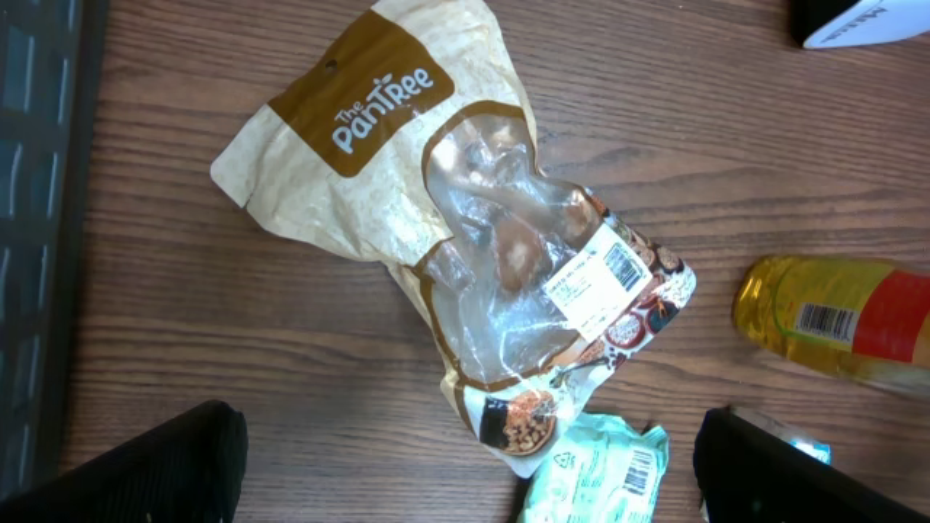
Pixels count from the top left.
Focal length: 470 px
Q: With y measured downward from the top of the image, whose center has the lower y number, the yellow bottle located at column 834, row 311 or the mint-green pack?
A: the yellow bottle
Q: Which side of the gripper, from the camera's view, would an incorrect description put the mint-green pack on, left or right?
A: left
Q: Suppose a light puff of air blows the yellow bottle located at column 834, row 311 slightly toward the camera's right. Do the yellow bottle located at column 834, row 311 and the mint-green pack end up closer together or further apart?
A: further apart
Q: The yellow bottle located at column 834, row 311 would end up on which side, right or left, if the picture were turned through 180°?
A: left
